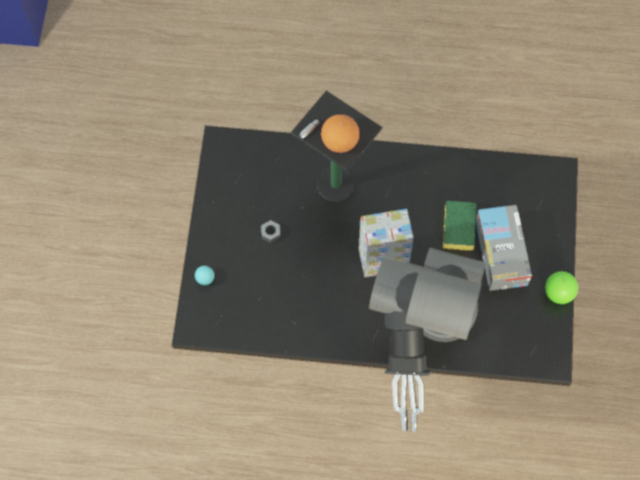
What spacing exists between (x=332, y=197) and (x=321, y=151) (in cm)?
26.0

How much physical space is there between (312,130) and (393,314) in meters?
0.412

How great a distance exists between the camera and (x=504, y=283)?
273.7 cm

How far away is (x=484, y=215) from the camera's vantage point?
2.765 meters

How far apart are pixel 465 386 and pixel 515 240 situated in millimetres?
942

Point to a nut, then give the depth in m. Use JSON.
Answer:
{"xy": [270, 226], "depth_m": 2.814}

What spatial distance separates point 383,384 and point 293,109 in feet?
2.946

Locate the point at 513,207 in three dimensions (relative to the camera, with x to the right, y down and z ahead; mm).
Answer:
(413, -69, 2772)

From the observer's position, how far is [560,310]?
2.748 metres

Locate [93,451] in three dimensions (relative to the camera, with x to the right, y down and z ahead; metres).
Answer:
(-0.616, 0.575, 3.530)

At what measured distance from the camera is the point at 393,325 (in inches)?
98.10

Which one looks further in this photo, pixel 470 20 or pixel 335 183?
pixel 470 20

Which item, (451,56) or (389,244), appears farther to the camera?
(451,56)

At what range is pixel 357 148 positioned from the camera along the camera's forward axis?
2.600 metres

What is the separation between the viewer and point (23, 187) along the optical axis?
3.834 m

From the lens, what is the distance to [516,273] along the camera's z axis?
271.5 cm

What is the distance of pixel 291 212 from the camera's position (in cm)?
283.9

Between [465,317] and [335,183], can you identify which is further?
[335,183]
